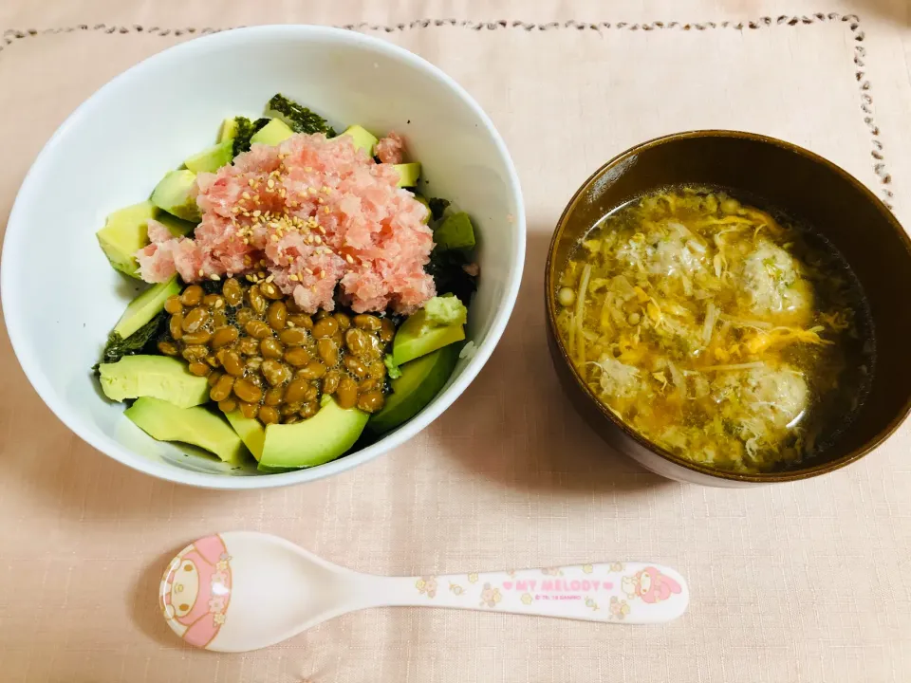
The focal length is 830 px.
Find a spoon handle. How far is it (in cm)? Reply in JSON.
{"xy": [549, 591], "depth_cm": 25.5}
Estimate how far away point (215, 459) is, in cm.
23.9
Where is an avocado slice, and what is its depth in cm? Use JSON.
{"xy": [188, 428], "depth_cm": 23.7}
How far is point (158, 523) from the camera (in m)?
0.265
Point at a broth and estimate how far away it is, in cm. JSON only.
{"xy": [717, 329], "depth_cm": 27.3}
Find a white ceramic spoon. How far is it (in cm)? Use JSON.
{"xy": [318, 592], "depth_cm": 25.6}
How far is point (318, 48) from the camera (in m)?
0.257
